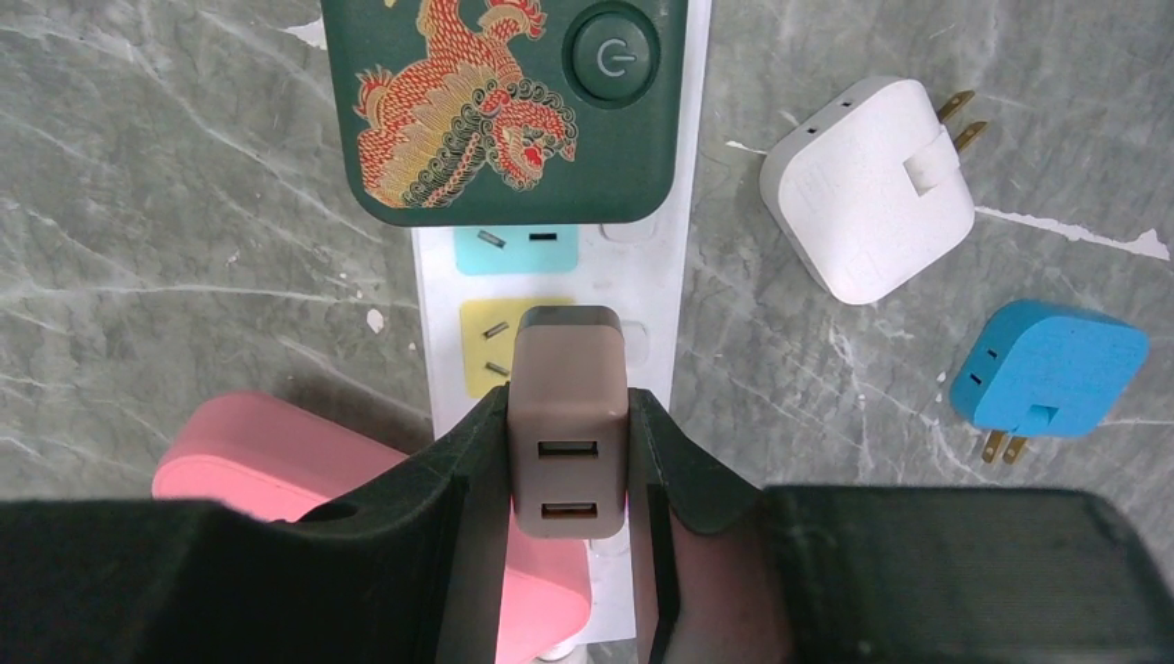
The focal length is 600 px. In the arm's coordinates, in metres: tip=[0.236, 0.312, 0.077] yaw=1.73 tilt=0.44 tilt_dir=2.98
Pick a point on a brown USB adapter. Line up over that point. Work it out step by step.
Brown USB adapter: pixel (568, 381)
Where the gripper would land: (574, 404)
Offset right in the image ≈ -0.003 m
Offset up in the image ≈ 0.015 m
Image right, in the arm's axes = (cos(yaw), sin(yaw)) = (cos(1.73), sin(1.73)) = (-0.159, 0.987)
Image up, in the arm's axes = (-sin(yaw), cos(yaw)) = (-0.987, -0.159)
Move = offset right × image right + offset up × image up = -0.003 × (-0.159, 0.987) + 0.015 × (-0.987, -0.159) = (-0.014, -0.005) m
Target = tip + move = (0.236, 0.312) + (-0.014, -0.005) = (0.222, 0.307) m
Distance to move = √((-0.014)² + (-0.005)²) = 0.015 m
Lined up to begin with (within 0.02 m)? 0.015 < 0.02, so yes
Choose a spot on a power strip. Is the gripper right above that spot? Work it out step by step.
Power strip: pixel (625, 275)
Where the gripper would land: (574, 404)
Offset right in the image ≈ 0.019 m
Offset up in the image ≈ 0.018 m
Image right, in the arm's axes = (cos(yaw), sin(yaw)) = (cos(1.73), sin(1.73)) = (-0.159, 0.987)
Image up, in the arm's axes = (-sin(yaw), cos(yaw)) = (-0.987, -0.159)
Move = offset right × image right + offset up × image up = 0.019 × (-0.159, 0.987) + 0.018 × (-0.987, -0.159) = (-0.021, 0.016) m
Target = tip + move = (0.236, 0.312) + (-0.021, 0.016) = (0.215, 0.328) m
Distance to move = √((-0.021)² + 0.016²) = 0.026 m
Lined up (within 0.02 m)? 0.026 ≥ 0.02, so no
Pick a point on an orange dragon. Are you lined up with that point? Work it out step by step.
Orange dragon: pixel (458, 114)
Where the gripper would land: (574, 404)
Offset right in the image ≈ -0.019 m
Offset up in the image ≈ 0.071 m
Image right, in the arm's axes = (cos(yaw), sin(yaw)) = (cos(1.73), sin(1.73)) = (-0.159, 0.987)
Image up, in the arm's axes = (-sin(yaw), cos(yaw)) = (-0.987, -0.159)
Move = offset right × image right + offset up × image up = -0.019 × (-0.159, 0.987) + 0.071 × (-0.987, -0.159) = (-0.067, -0.030) m
Target = tip + move = (0.236, 0.312) + (-0.067, -0.030) = (0.169, 0.282) m
Distance to move = √((-0.067)² + (-0.030)²) = 0.073 m
Lined up (within 0.02 m)? 0.073 ≥ 0.02, so no
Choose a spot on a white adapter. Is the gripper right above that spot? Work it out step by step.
White adapter: pixel (865, 194)
Where the gripper would land: (574, 404)
Offset right in the image ≈ 0.099 m
Offset up in the image ≈ 0.037 m
Image right, in the arm's axes = (cos(yaw), sin(yaw)) = (cos(1.73), sin(1.73)) = (-0.159, 0.987)
Image up, in the arm's axes = (-sin(yaw), cos(yaw)) = (-0.987, -0.159)
Move = offset right × image right + offset up × image up = 0.099 × (-0.159, 0.987) + 0.037 × (-0.987, -0.159) = (-0.052, 0.092) m
Target = tip + move = (0.236, 0.312) + (-0.052, 0.092) = (0.184, 0.404) m
Distance to move = √((-0.052)² + 0.092²) = 0.106 m
Lined up (within 0.02 m)? 0.106 ≥ 0.02, so no
